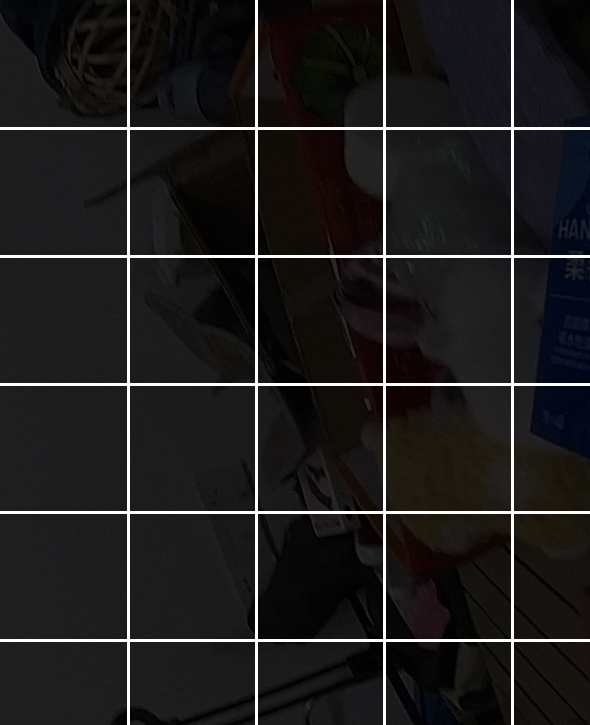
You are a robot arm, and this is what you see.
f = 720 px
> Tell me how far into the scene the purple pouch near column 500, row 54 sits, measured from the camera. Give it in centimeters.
20.1 cm.
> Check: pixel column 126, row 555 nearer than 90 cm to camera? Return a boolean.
False
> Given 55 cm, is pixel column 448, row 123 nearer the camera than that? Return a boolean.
True
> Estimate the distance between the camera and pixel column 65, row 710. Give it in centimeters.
123.4 cm.
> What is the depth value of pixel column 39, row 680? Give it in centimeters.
121.8 cm.
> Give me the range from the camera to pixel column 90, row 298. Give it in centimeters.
112.5 cm.
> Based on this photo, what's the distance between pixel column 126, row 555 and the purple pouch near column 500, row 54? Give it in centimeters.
114.9 cm.
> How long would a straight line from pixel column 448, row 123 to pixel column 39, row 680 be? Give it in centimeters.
128.9 cm.
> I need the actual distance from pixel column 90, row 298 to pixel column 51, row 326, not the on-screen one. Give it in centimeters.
8.0 cm.
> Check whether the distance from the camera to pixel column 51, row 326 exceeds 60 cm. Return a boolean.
True
